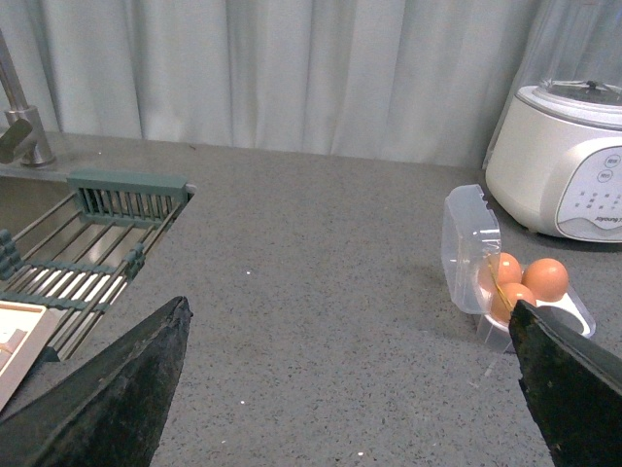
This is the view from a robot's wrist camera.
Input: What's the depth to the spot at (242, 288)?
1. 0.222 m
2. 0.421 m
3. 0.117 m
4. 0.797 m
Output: 2
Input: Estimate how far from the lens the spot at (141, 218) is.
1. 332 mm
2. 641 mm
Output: 2
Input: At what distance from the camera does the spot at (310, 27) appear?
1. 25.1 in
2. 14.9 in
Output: 1
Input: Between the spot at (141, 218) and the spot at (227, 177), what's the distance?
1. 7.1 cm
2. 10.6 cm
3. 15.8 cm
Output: 3
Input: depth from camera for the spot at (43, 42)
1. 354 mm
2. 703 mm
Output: 2
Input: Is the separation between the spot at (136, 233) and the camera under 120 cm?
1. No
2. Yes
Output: 2
